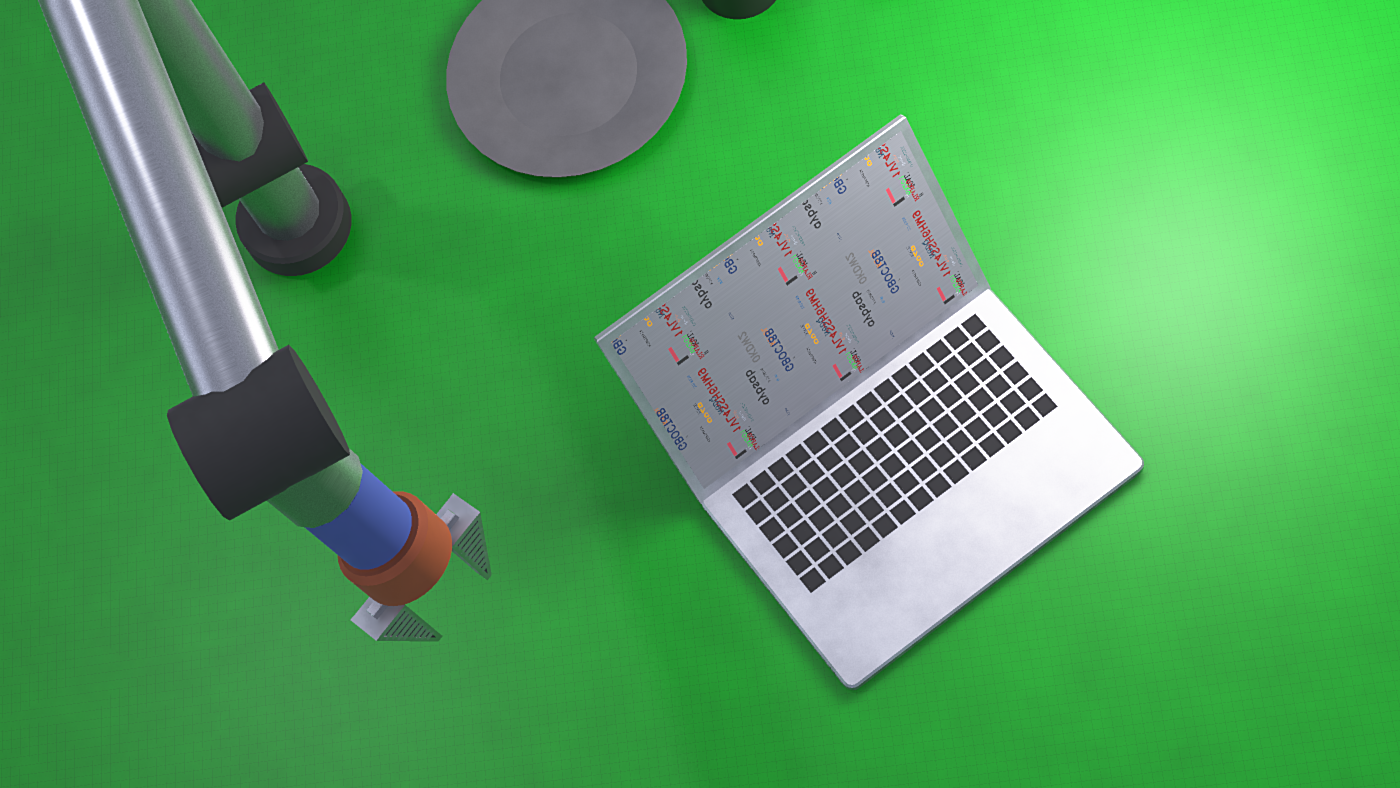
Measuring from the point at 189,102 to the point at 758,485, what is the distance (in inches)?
22.23

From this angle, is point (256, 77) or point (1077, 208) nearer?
point (1077, 208)

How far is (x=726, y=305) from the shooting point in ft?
6.165

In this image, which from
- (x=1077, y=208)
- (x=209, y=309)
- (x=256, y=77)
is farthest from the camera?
(x=256, y=77)

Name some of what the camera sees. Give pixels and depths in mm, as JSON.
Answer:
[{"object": "plate", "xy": [565, 80], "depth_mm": 2128}]

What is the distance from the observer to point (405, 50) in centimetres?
216.8

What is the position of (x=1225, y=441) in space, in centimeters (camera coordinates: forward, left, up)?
(192.1, -44.0, -4.0)

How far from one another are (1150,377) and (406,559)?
74.6cm

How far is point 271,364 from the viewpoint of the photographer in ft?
4.546

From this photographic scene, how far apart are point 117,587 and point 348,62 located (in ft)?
1.771

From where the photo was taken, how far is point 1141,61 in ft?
6.761

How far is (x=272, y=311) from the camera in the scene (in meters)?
2.085

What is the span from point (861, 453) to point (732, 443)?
0.361ft

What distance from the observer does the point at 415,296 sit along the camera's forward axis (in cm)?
207.1

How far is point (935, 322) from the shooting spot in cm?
197.7

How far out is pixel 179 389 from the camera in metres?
2.069

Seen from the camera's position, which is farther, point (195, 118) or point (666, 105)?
point (666, 105)

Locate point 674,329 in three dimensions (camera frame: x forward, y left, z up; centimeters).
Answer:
(186.7, 2.1, 5.2)
